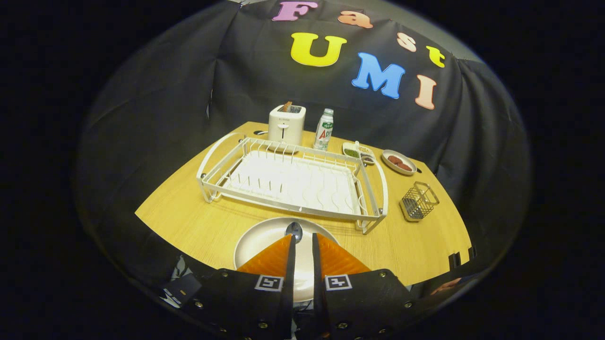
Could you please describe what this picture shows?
A gripper reaches toward a light wooden table holding a dish rack, a toaster, a bottle, dishes and a small wire basket, with colourful letters on a black cloth behind it.
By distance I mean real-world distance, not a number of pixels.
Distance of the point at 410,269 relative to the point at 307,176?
About 403 millimeters, straight-line.
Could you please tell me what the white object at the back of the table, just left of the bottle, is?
It is a white toaster.
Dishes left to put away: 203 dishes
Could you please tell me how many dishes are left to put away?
203 dishes
